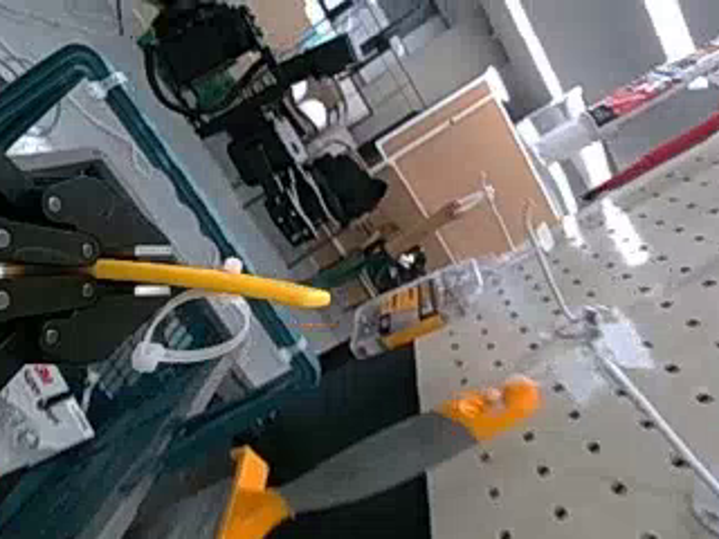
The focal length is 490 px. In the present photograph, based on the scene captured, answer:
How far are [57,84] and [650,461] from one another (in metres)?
0.33

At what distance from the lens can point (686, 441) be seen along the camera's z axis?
228 mm

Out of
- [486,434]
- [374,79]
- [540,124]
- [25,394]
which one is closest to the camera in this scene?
[486,434]

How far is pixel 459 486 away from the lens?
0.29m

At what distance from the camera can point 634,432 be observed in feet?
0.82

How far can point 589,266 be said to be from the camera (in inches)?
16.76

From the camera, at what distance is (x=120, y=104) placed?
230 millimetres

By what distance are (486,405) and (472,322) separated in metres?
0.29

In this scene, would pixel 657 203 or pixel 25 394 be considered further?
pixel 657 203

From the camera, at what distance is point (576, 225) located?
520mm

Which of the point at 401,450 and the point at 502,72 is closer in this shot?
the point at 401,450

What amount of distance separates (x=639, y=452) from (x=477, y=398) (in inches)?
4.51

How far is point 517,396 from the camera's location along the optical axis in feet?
0.58

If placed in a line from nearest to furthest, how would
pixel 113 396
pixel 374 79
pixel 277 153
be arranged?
pixel 113 396
pixel 277 153
pixel 374 79

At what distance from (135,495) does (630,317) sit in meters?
0.32

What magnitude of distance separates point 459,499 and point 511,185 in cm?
360.8

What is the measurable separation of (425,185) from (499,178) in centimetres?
55.6

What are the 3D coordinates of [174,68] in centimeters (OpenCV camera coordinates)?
(-18.1, -19.7, 47.6)

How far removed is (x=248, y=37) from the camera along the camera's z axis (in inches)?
18.89

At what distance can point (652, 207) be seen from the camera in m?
0.45

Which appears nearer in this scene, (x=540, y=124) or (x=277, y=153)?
(x=277, y=153)

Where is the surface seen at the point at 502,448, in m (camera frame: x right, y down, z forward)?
(0.087, 0.109, 0.295)

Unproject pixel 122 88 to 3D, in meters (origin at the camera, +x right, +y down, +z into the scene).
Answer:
(-0.111, -0.085, 0.229)
